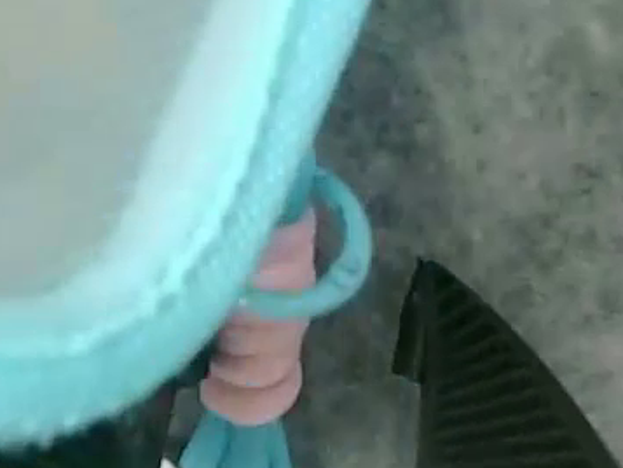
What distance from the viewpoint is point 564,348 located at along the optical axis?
138 mm

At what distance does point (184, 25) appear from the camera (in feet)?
0.395

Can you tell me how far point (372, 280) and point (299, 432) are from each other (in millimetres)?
28

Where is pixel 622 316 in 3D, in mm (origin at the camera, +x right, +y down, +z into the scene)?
(53, 14, 139)

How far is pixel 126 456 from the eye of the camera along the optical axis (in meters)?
0.094

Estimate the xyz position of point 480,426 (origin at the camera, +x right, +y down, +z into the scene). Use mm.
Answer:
(20, 23, 96)

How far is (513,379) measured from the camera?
4.08 inches

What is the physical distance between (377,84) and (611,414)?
7.1 cm

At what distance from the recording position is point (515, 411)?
99mm

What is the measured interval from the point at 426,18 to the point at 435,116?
0.016 metres

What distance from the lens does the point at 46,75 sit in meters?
0.116

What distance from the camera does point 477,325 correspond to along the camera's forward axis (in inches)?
4.44

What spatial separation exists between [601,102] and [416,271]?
4.1 cm

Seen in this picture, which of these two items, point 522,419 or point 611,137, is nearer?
point 522,419

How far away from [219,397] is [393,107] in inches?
2.06

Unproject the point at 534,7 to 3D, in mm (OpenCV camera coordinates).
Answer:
(36, -36, 126)

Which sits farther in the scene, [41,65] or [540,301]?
[540,301]

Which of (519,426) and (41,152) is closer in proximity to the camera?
(519,426)

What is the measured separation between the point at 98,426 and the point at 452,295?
53 millimetres

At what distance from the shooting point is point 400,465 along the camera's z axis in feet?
0.455

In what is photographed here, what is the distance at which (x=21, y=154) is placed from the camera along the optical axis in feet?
0.393
